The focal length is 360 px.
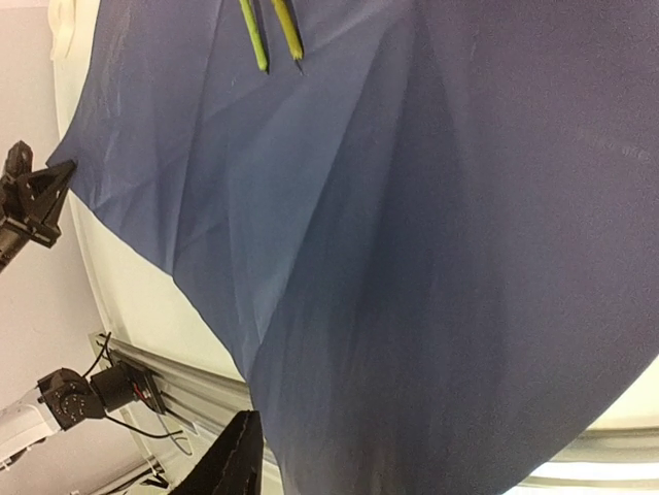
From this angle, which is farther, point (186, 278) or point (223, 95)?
point (186, 278)

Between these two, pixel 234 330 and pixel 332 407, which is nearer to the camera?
pixel 332 407

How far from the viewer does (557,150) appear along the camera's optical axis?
0.337 ft

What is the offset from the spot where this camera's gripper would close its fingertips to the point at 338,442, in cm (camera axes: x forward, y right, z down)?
(11.1, 0.8, 7.3)

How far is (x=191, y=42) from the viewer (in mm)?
212

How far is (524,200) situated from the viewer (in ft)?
0.378

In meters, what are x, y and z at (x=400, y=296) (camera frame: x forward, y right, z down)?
(0.159, 0.036, 0.022)

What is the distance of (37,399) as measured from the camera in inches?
13.42

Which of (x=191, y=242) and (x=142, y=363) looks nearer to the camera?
(x=191, y=242)

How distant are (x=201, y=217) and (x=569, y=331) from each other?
236 mm

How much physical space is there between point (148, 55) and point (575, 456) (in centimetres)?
39.6

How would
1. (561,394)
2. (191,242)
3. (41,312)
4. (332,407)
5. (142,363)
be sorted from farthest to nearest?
(41,312) > (142,363) > (191,242) > (332,407) > (561,394)

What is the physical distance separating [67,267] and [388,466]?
0.659 metres

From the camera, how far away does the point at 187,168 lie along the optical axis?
0.804 ft

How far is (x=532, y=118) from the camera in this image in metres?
0.105

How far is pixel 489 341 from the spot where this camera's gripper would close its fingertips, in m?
0.083

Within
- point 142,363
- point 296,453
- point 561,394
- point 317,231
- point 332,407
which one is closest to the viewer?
point 561,394

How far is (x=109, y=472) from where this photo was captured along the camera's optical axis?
55.2 centimetres

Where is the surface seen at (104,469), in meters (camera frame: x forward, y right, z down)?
(0.546, -0.455, 0.463)

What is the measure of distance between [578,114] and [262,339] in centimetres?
22.2

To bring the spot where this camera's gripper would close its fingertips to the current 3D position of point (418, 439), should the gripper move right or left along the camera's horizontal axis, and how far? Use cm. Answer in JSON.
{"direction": "right", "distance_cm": 2.1}

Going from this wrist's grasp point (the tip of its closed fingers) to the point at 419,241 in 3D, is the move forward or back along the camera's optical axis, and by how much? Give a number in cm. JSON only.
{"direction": "forward", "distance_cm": 5.2}

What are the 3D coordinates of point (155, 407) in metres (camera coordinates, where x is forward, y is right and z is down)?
(0.433, -0.236, 0.227)

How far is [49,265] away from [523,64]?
738 mm

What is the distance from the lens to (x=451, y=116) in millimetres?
124

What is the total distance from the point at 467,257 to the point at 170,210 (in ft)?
0.779

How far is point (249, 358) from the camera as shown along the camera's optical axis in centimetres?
25.7
